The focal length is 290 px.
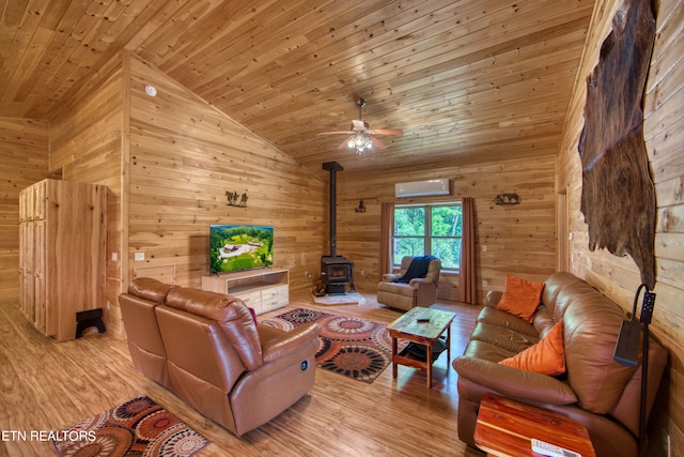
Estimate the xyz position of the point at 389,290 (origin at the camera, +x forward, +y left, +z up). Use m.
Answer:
(5.17, -0.85, -1.11)

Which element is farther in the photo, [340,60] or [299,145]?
[299,145]

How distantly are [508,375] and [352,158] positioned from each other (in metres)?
5.10

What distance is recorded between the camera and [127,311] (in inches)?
98.0

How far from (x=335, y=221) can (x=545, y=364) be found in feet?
16.0

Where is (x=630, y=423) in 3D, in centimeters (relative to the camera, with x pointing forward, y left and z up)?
(141, -140, -95)

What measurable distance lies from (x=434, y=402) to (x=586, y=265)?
6.84ft

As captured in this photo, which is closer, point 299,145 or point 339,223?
point 299,145

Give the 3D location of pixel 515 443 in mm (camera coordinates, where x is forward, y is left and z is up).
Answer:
(1273, -765, -946)

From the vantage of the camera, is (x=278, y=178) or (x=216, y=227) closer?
(x=216, y=227)

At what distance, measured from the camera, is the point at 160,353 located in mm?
2354

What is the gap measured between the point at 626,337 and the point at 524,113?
3746mm

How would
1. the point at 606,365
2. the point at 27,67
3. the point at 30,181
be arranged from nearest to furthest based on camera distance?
the point at 606,365 < the point at 27,67 < the point at 30,181

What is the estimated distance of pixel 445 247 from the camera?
611 centimetres

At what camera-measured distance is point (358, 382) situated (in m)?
2.72

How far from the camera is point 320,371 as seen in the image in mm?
2912

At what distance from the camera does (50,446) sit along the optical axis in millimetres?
1919

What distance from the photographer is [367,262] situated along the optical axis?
690cm

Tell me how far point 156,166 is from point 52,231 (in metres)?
1.42

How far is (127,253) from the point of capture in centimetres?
371

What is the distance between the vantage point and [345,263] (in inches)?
233

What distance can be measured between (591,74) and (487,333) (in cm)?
244

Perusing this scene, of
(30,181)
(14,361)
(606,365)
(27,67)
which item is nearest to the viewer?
(606,365)
